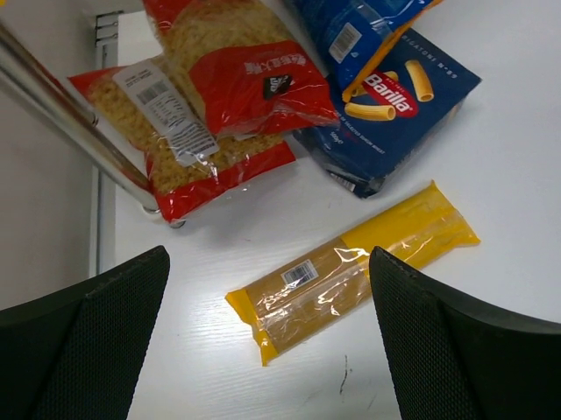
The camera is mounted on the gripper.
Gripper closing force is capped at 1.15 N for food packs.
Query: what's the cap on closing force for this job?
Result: Closing force is capped at 1.15 N.
Query: What is the distance between the camera and the metal shelf leg at x=70, y=131?
Result: 25.1 centimetres from the camera.
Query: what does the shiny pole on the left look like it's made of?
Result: polished metal
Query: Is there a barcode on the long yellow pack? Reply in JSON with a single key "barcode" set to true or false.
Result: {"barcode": true}
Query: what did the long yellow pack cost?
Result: Can't tell, no price for it is visible in the photo.
Query: Quick one: depth of the dark-blue box at x=394, y=114?
Result: About 41.3 centimetres.
Query: Along the viewing direction, how far away is the spot at pixel x=59, y=218?
Result: The camera is 45.9 centimetres from the spot at pixel x=59, y=218.
Query: Guess how far the blue bag at x=368, y=26 is from the lens.
Result: 36.7 centimetres or so.
